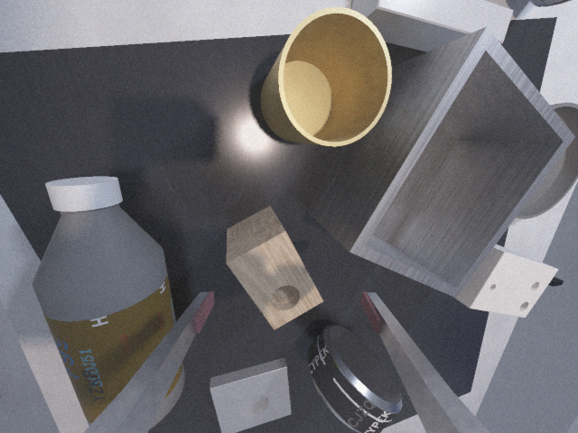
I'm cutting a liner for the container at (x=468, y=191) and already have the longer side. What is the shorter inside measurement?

~8.7 centimetres

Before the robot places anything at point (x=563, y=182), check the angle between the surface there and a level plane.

~82 deg

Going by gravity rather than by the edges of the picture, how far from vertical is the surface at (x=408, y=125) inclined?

~0 deg

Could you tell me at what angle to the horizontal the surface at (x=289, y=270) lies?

~0 deg

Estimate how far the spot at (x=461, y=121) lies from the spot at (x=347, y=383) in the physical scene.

~22.0 centimetres

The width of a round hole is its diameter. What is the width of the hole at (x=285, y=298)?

~2.0 centimetres

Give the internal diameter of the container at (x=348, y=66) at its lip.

~5.2 centimetres

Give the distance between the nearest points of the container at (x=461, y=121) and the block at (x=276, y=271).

~2.5 centimetres

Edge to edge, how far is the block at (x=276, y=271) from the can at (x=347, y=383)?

~6.3 centimetres

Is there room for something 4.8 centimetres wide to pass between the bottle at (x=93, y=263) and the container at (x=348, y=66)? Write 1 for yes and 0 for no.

1

